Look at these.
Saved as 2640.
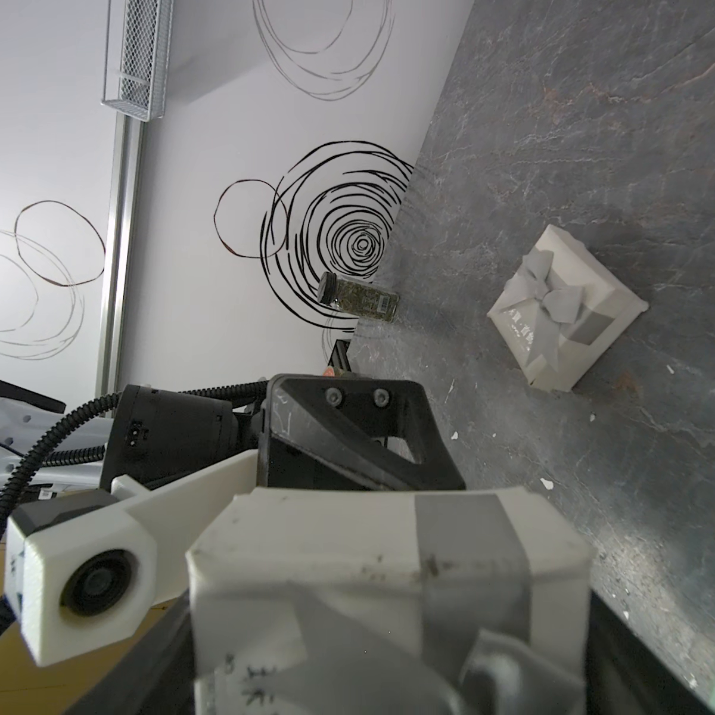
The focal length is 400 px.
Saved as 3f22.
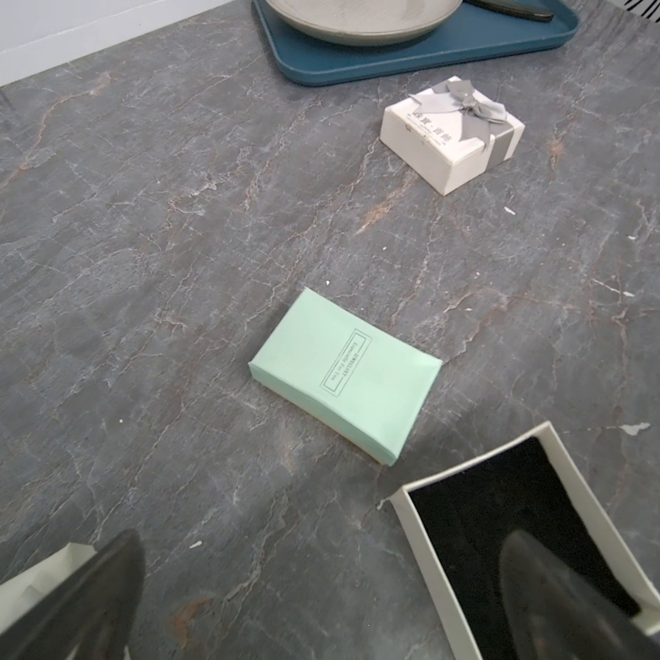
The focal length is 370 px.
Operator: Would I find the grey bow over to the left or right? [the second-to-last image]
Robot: right
